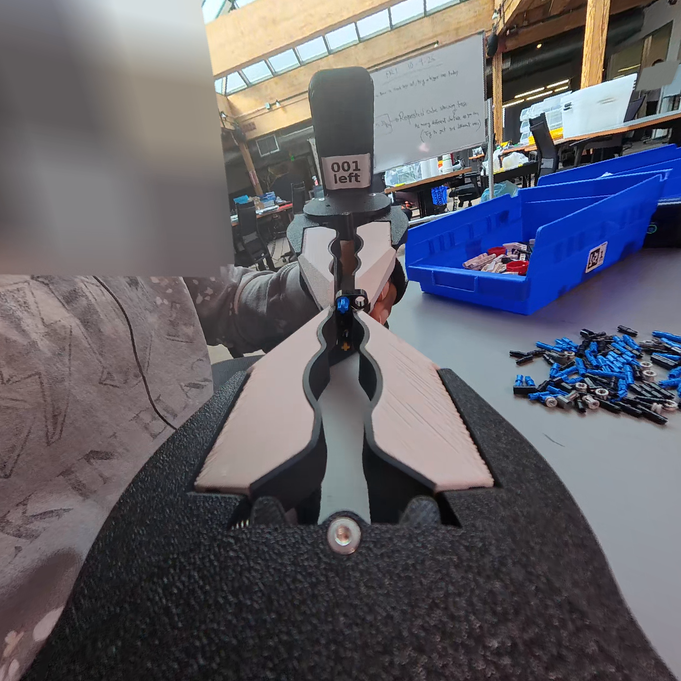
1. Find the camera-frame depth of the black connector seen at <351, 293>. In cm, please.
14.7 centimetres
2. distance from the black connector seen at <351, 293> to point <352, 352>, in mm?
234 millimetres
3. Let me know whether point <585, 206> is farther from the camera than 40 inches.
no
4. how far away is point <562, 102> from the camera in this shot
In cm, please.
338.9 centimetres
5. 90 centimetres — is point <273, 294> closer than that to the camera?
yes
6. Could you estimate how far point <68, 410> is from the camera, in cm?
21.6 centimetres
